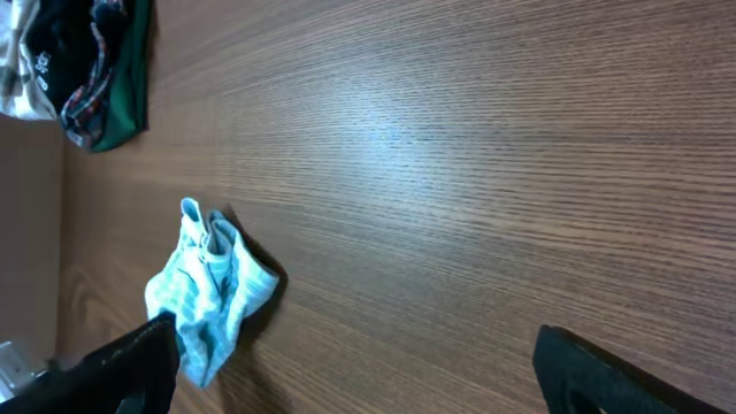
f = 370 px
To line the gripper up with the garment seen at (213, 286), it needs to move 132 millimeters left.
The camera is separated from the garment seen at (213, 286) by 320 millimeters.
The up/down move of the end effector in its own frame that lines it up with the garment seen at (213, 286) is 125 millimeters down.
